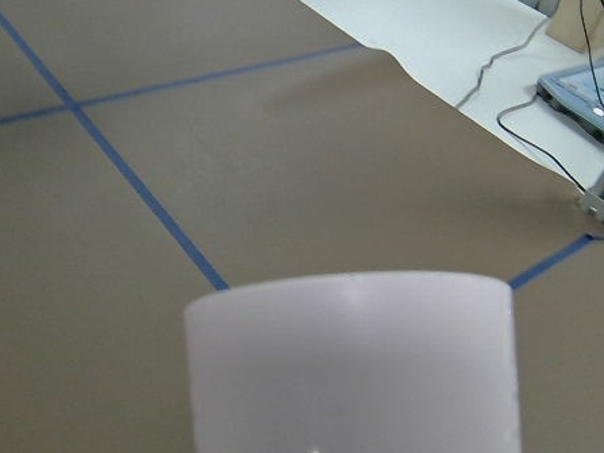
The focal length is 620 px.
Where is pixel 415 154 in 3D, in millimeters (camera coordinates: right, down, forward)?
(121, -77, 662)

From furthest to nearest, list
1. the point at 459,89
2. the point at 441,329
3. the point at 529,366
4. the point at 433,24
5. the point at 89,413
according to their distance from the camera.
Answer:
the point at 433,24, the point at 459,89, the point at 529,366, the point at 89,413, the point at 441,329

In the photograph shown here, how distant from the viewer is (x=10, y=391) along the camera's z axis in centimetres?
38.5

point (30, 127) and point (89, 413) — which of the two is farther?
point (30, 127)

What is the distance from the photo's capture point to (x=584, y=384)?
1.544ft

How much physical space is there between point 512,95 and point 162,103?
2.095ft

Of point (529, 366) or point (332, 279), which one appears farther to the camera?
point (529, 366)

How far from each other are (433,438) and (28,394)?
341 millimetres

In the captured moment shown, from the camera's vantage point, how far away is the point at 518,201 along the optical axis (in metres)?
0.630

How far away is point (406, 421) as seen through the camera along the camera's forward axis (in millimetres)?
113

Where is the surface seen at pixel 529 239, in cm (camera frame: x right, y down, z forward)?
(21.5, 1.2, 58.9)

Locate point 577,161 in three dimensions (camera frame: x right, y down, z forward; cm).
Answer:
(40.3, -9.6, 91.0)

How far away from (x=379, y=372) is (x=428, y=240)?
46.1 centimetres

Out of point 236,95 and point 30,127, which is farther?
point 236,95

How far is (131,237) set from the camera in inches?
19.68

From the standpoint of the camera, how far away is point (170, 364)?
420 mm

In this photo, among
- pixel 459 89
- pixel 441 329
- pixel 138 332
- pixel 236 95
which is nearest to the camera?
pixel 441 329

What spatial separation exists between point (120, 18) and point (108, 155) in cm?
28.4

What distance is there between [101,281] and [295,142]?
0.259m

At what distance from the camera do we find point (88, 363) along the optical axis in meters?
0.410

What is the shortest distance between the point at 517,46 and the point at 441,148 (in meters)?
0.633

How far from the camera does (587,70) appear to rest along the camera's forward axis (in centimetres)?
109.7

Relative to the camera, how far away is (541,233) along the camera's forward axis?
23.52 inches
